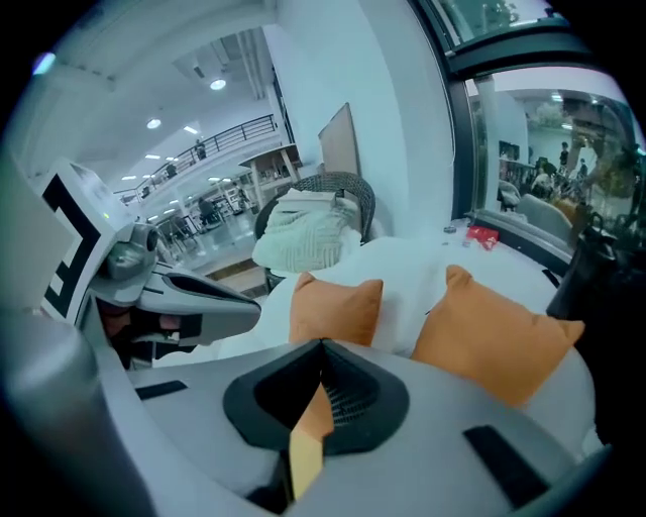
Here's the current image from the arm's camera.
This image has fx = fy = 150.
Query: Please verify whether the lens is less than 87cm from the point at (353, 192).
Result: Yes.
Query: Depth of the point at (351, 229) from the viewer?
Result: 49.2cm.
Query: What's the z-distance of the point at (417, 276) from the camera?
Result: 25.6cm.
Query: Estimate depth: the point at (259, 154).
Result: 120.1cm.
Query: Give me the direct distance from the point at (351, 229) to the point at (220, 320).
Result: 46.1cm.
Query: distance from camera to the point at (220, 320)?
Result: 9.4cm.
Query: Say how far the point at (259, 154) is from the point at (353, 192).
Result: 117.8cm.
Query: Does the point at (392, 344) fall at a range of less than 40cm from the camera?
Result: Yes.
